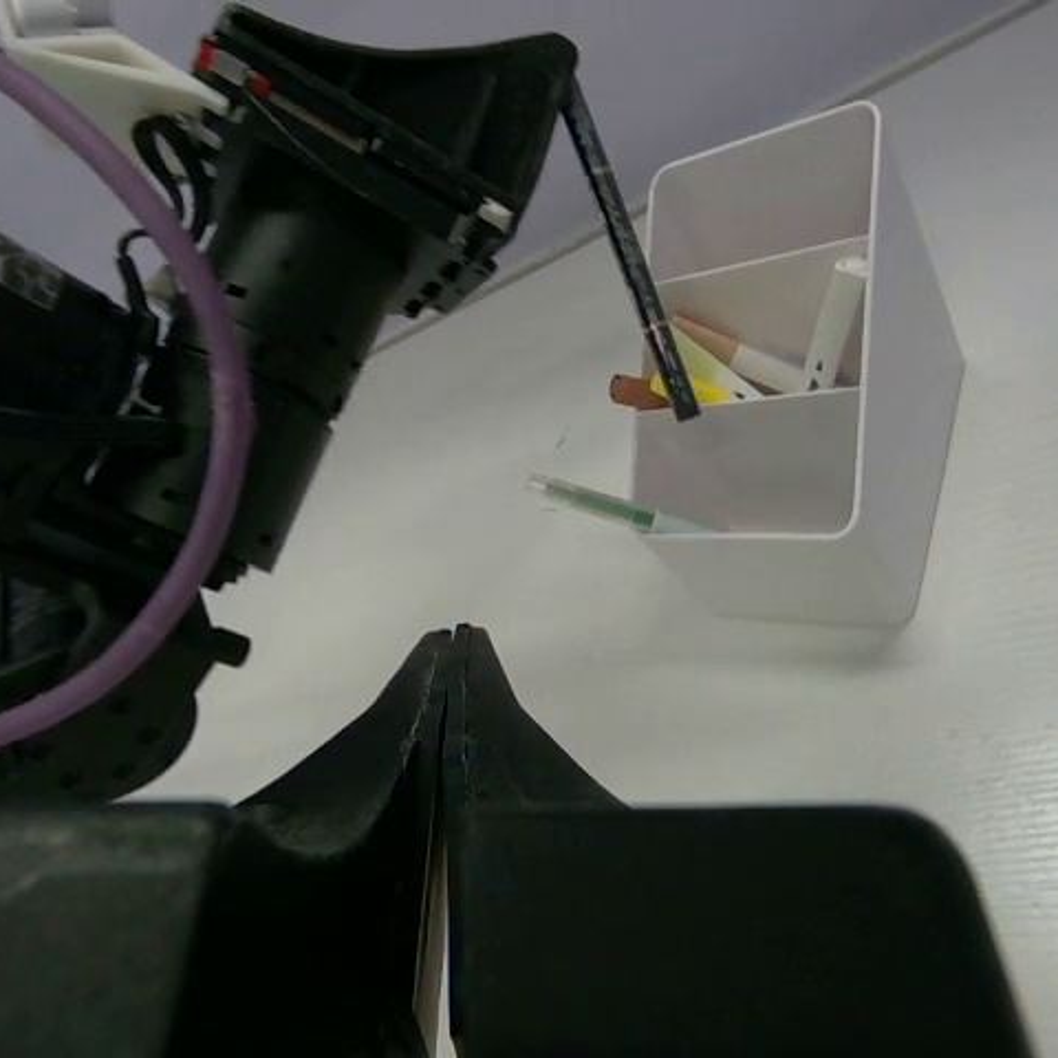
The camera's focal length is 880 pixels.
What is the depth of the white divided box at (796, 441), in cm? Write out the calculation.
Actual span ≈ 19.4 cm
Opposite edges: (786, 620), (817, 117)
Apparent span = √((817 − 786)² + (620 − 117)²) = 504 px
Distance = focal length × actual span ÷ apparent span = 880 × 19.4 ÷ 504 = 33.9 cm
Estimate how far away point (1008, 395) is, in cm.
36.2
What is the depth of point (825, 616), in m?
0.351
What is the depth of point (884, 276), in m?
0.302
